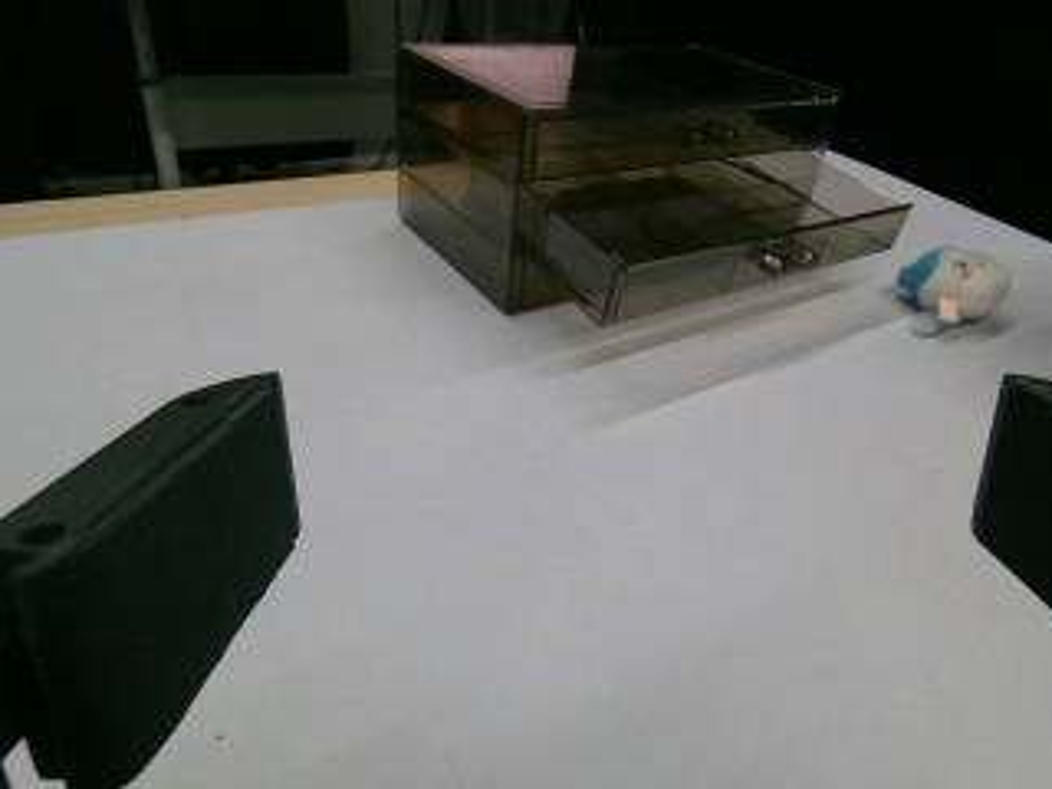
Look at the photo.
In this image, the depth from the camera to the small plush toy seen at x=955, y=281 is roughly 42 centimeters.
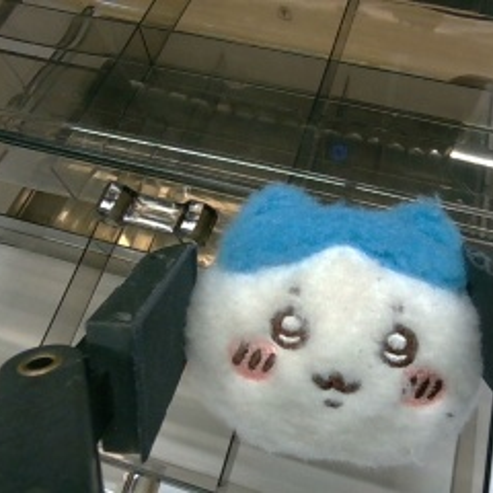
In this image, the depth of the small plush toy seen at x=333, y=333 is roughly 7 centimeters.
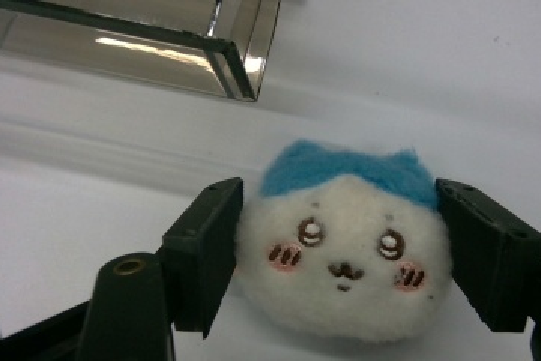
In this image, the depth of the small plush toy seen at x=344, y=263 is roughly 7 centimeters.
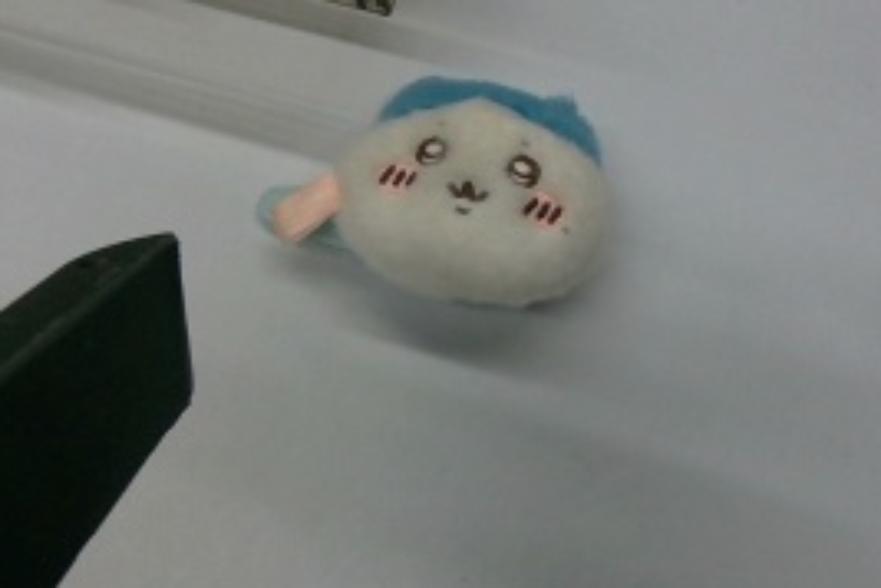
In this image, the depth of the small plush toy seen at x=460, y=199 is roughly 15 centimeters.
